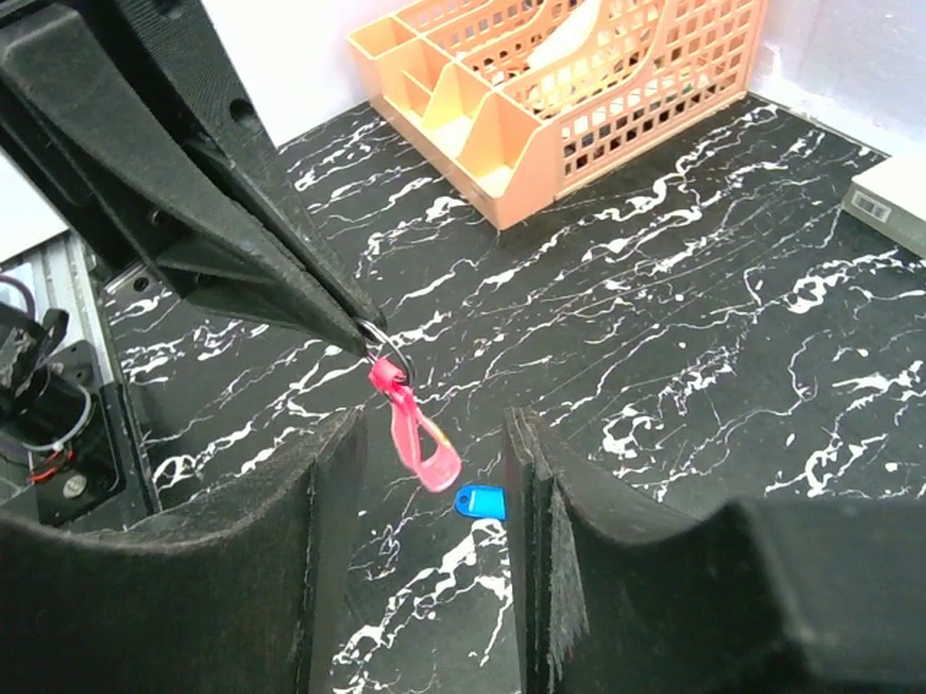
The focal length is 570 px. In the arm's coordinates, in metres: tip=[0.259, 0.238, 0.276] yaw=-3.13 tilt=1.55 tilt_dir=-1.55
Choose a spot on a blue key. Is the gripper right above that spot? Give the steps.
Blue key: at (478, 502)
Going straight down, the gripper lands at: (525, 633)
Offset right in the picture ≈ -0.026 m
Offset up in the picture ≈ 0.085 m
Picture right, in the arm's axes = (cos(yaw), sin(yaw)) = (cos(-3.13), sin(-3.13)) = (-1.000, -0.012)
Picture up, in the arm's axes = (-sin(yaw), cos(yaw)) = (0.012, -1.000)
Move = offset right × picture right + offset up × picture up = -0.026 × (-1.000, -0.012) + 0.085 × (0.012, -1.000) = (0.027, -0.085) m
Goal = tip + move = (0.259, 0.238) + (0.027, -0.085) = (0.286, 0.153) m
Distance to move = √(0.027² + (-0.085)²) = 0.089 m
Lined up (within 0.02 m)? 0.089 ≥ 0.02, so no
